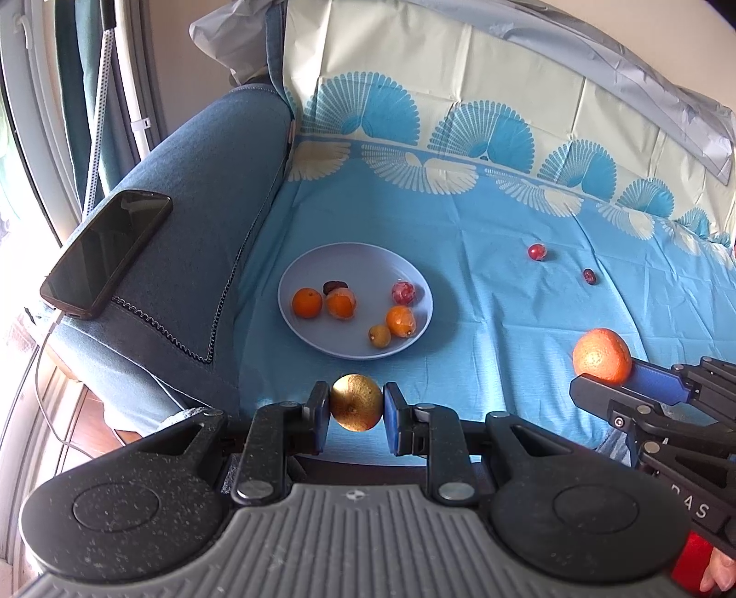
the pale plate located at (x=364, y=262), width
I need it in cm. 20.1cm
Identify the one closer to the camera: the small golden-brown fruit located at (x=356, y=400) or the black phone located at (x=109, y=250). The small golden-brown fruit, by the look of it.
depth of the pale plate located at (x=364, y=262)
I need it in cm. Its depth is about 49.7cm.
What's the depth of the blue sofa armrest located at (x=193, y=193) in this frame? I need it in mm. It's roughly 355mm from the lens.
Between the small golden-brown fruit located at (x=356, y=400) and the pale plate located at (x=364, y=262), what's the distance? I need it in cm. About 37.8cm.
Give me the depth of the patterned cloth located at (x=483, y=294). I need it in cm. The depth is 49.4cm.
